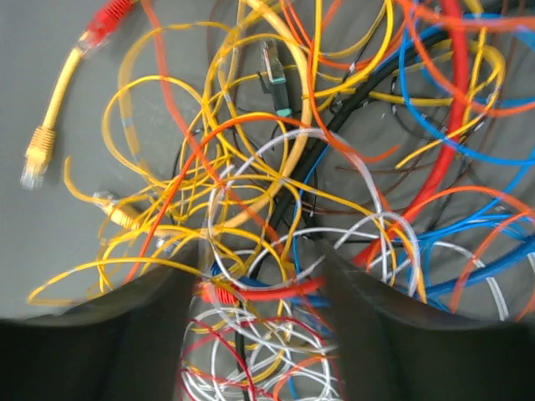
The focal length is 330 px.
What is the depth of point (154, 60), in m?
0.206
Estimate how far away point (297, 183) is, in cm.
19.0
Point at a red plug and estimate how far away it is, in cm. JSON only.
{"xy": [110, 16], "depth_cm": 18.9}
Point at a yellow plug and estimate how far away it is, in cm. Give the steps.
Position in the image: (39, 149)
Edges: (28, 188), (46, 128)
Size in pixels = sqrt((46 - 28)^2 + (188 - 128)^2) = 63 px
Actual size ≈ 4.5 cm
Depth = focal length * actual size / size in pixels = 330 * 4.5 / 63 = 23.6 cm
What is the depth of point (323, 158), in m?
0.192
